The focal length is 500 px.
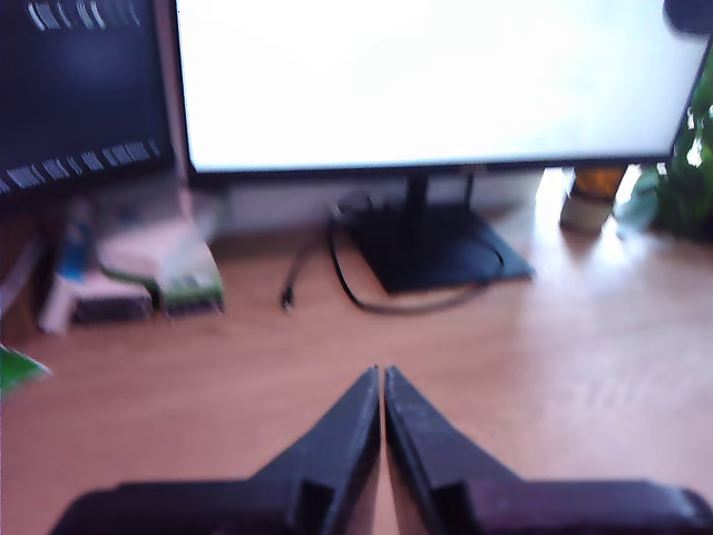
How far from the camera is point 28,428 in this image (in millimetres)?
334

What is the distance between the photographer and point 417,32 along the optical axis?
424 mm

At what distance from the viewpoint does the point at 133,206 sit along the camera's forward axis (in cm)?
48.5

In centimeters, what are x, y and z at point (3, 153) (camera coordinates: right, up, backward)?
(-23.5, 7.9, -33.0)

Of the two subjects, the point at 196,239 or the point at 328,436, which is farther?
the point at 196,239

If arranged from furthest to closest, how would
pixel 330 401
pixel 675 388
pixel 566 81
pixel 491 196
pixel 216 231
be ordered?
pixel 491 196
pixel 216 231
pixel 566 81
pixel 675 388
pixel 330 401

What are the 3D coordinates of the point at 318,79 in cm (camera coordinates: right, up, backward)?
(-3.8, 16.0, -41.7)

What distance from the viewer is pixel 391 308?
1.607 ft

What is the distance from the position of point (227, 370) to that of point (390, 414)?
0.315 m

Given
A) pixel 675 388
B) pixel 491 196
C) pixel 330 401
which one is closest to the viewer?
pixel 330 401

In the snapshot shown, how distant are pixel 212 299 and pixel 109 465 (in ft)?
0.558

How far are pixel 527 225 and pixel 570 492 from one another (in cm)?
65.7

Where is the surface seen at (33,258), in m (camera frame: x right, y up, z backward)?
(-0.285, 0.013, -0.438)

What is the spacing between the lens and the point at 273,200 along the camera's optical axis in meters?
0.582

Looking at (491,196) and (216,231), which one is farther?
(491,196)

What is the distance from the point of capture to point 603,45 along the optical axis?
0.490 metres

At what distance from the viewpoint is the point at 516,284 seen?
550 mm

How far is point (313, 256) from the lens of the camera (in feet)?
1.818

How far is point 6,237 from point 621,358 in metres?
0.548

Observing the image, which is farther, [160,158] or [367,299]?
[367,299]

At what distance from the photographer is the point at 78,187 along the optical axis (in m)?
0.383

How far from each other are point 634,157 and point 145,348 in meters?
0.552

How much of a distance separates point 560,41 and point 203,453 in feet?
1.523
